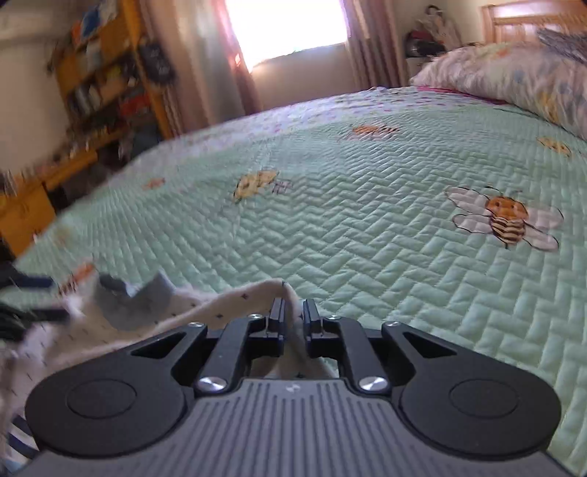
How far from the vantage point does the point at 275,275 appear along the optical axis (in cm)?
23.3

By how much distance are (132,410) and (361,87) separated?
2.358 meters

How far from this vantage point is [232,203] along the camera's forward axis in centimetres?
39.2

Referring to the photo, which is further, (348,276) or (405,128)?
(405,128)

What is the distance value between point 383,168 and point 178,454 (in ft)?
1.254

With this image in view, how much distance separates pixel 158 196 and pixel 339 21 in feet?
7.575

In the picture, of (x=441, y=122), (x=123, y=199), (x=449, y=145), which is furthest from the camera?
(x=123, y=199)

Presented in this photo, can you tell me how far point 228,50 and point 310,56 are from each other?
26.82 inches

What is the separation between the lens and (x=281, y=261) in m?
0.249

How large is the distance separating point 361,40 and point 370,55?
0.487 feet

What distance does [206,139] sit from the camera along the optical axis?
1065 mm

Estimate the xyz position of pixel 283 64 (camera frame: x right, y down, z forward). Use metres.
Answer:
(-0.091, -1.434, 1.939)

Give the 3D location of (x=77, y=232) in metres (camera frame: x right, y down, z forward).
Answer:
(-0.538, -0.014, 0.525)

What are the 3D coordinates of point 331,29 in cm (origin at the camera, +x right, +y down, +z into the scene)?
(31.8, -181.5, 185.4)

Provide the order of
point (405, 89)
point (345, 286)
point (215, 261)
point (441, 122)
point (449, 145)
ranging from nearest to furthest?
point (345, 286)
point (215, 261)
point (449, 145)
point (441, 122)
point (405, 89)

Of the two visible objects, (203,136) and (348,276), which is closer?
(348,276)

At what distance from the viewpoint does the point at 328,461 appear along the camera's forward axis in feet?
0.113

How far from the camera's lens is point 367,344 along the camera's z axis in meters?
0.075

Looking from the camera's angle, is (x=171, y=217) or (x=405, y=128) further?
(x=405, y=128)

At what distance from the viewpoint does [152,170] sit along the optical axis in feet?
2.847

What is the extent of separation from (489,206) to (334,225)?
0.171m

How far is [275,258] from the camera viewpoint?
25.5cm

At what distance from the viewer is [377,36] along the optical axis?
5.517 feet
